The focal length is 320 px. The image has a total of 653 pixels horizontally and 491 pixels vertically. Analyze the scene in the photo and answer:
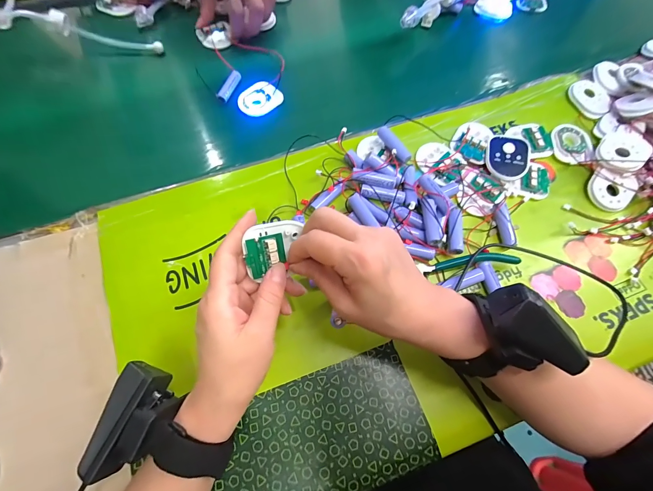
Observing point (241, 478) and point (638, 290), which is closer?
point (241, 478)

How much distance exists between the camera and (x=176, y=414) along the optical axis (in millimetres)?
231

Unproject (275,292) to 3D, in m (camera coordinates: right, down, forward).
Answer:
(-0.037, 0.035, 0.237)

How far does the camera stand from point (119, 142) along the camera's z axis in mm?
604

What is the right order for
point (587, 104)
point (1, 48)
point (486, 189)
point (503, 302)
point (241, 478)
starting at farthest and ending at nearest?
point (1, 48) > point (587, 104) > point (486, 189) > point (241, 478) > point (503, 302)

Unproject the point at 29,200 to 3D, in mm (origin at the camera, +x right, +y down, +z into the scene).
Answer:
(-418, -63, 454)

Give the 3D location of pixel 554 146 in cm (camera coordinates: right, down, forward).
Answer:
(28.4, -12.3, 40.1)

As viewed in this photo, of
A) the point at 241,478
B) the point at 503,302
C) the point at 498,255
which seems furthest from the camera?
the point at 498,255

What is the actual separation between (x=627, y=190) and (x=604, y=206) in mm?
27

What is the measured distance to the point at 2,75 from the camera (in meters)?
0.48

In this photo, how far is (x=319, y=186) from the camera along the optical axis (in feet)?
1.22

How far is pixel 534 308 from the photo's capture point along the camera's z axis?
19.9cm

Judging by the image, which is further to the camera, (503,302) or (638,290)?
(638,290)

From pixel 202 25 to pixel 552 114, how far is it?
521 millimetres

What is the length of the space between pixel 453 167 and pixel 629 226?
0.679 ft

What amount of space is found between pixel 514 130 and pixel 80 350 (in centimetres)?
54.0

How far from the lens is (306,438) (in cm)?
28.0

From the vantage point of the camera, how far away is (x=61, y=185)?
0.50m

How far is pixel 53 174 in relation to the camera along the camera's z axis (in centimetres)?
49.4

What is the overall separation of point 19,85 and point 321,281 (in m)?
0.60

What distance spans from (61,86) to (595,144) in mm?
809

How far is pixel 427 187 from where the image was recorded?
353 mm

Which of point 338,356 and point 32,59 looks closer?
point 338,356
